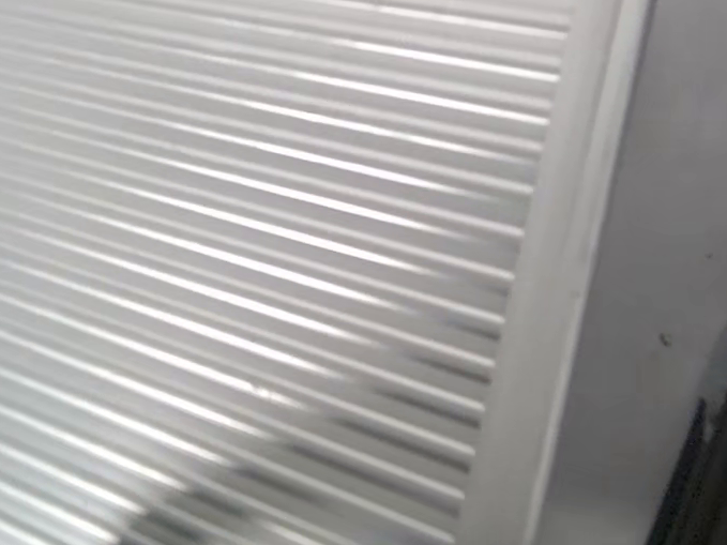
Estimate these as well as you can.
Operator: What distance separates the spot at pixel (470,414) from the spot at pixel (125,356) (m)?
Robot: 0.047 m.
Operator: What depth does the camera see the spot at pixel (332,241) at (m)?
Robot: 0.095 m.
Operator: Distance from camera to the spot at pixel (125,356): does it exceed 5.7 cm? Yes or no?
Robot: Yes.
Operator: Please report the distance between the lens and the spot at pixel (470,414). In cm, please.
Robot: 9.0 cm.
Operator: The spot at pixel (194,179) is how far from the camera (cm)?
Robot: 9.8 cm.
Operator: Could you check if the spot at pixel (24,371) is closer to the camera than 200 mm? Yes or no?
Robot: Yes.
